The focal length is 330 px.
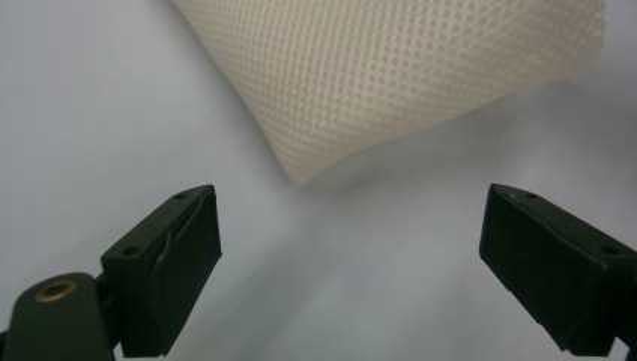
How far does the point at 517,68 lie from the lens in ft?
0.432

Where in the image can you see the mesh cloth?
(389, 74)

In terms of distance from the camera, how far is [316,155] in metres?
0.153

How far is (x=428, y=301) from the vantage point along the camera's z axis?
157 millimetres

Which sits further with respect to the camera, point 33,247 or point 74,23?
point 74,23

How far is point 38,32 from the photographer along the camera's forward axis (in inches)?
7.91

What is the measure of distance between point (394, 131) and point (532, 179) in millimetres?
121

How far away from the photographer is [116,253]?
0.203 feet

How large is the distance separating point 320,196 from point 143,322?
11.7 cm

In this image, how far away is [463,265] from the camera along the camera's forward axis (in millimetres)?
167

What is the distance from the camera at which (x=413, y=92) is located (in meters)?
0.134

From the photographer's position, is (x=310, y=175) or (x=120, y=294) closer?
(x=120, y=294)

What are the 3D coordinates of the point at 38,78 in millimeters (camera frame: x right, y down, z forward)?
(-159, -58, 184)

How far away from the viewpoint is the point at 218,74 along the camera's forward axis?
20.4cm

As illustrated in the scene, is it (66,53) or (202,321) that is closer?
(202,321)

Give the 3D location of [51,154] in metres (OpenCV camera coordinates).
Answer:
(-0.134, -0.013, 0.163)

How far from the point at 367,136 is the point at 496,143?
0.118m

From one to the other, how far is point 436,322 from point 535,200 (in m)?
0.092
